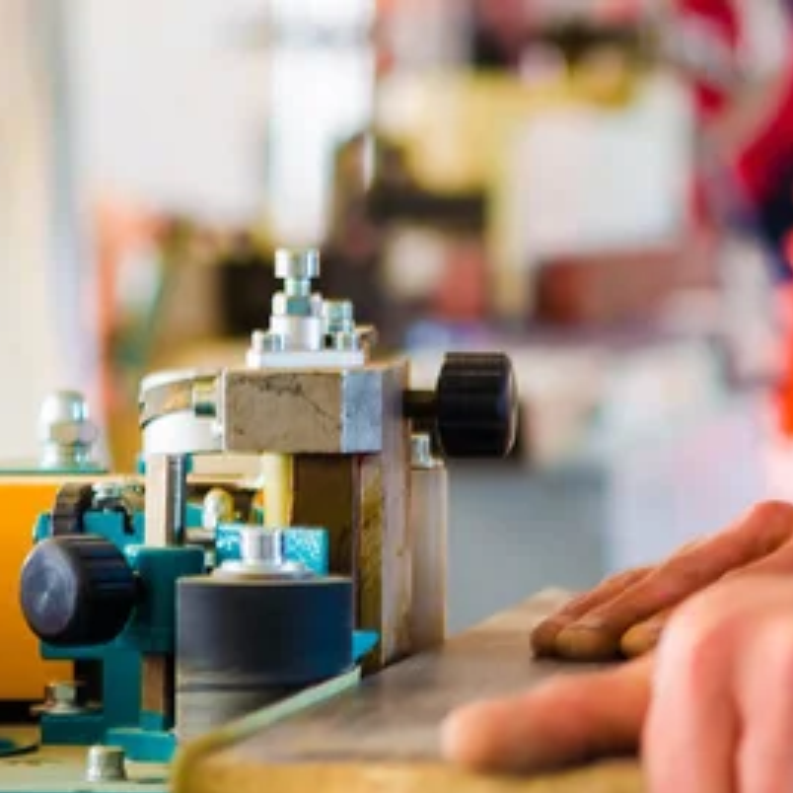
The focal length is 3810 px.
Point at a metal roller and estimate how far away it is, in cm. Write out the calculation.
Location: (255, 634)
Edges: (176, 699), (341, 578)
Apparent span = √((341 − 176)² + (699 − 578)²) = 205 px
Actual span ≈ 7.1 cm
Depth = focal length × actual span ÷ apparent span = 3810 × 7.1 ÷ 205 = 132.0 cm
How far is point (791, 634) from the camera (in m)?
1.118
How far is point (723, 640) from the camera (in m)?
1.128
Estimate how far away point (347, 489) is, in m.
1.398
